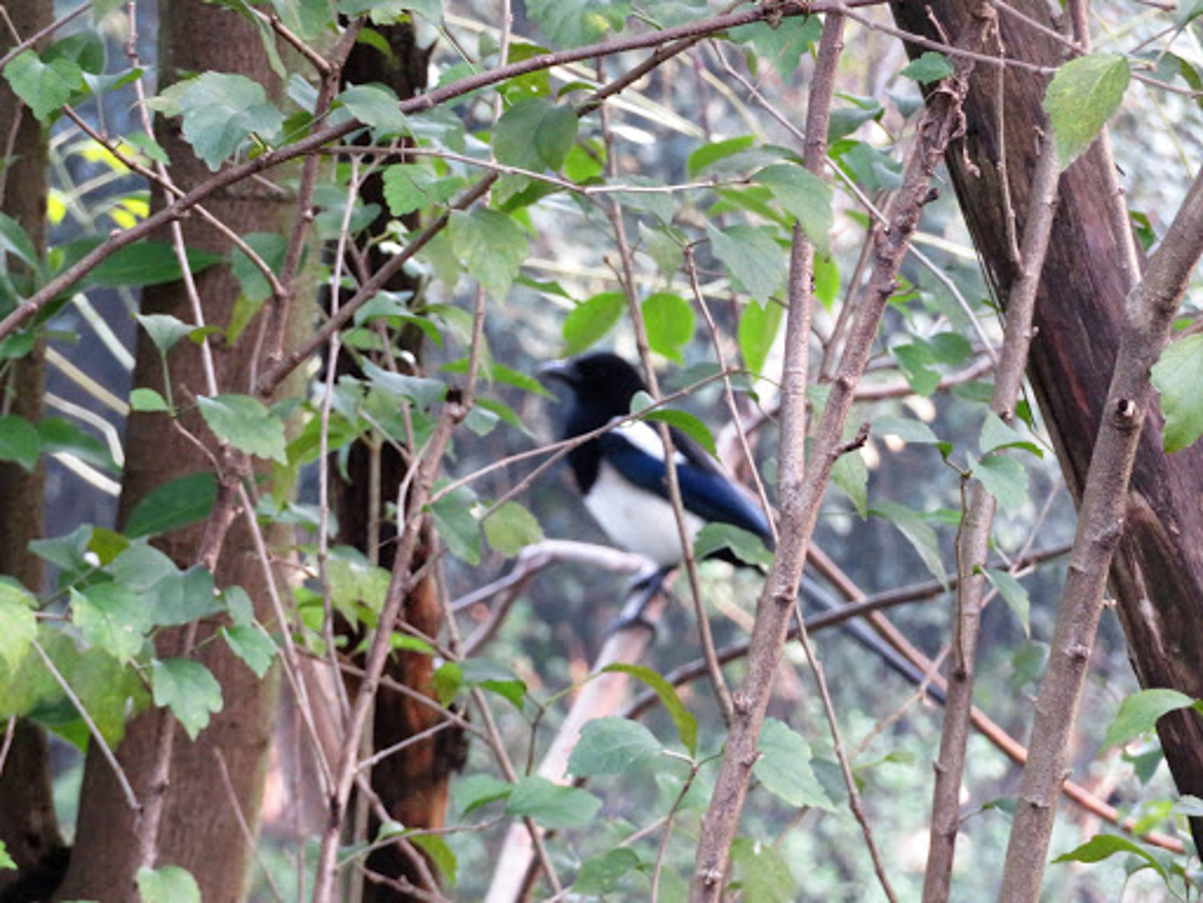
Measured along its longest side, the green leaf located at (139, 264) is about 11 cm.
Out of the green leaf located at (139, 264) and the vine stem located at (818, 466), closest to the camera is the vine stem.
The green leaf located at (139, 264) and the vine stem located at (818, 466) are 58 cm apart.
